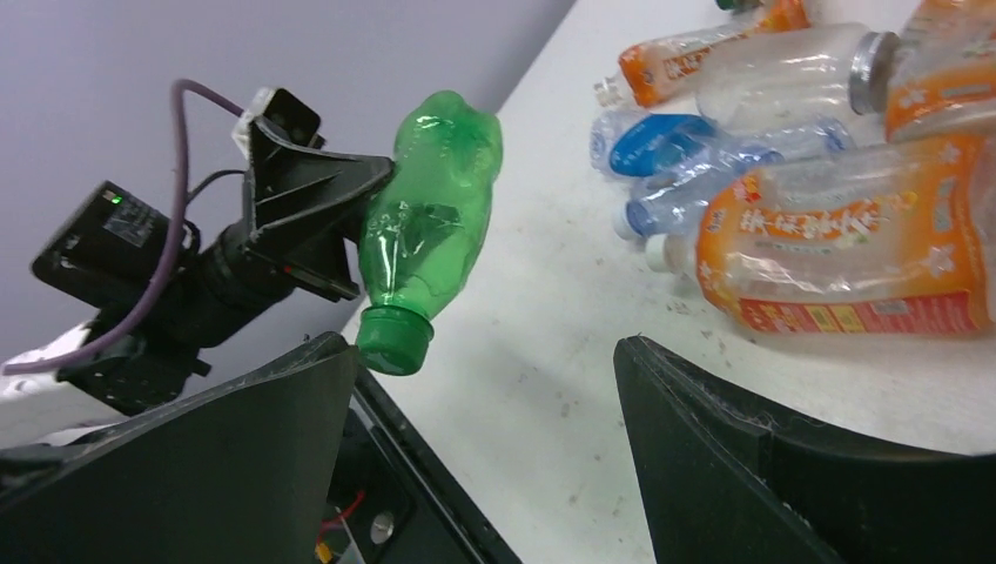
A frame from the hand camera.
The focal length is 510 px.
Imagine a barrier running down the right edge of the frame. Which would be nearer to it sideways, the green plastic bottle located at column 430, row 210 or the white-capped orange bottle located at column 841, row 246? the white-capped orange bottle
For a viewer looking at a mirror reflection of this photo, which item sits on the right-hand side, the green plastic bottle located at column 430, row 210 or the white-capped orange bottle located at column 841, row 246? the green plastic bottle
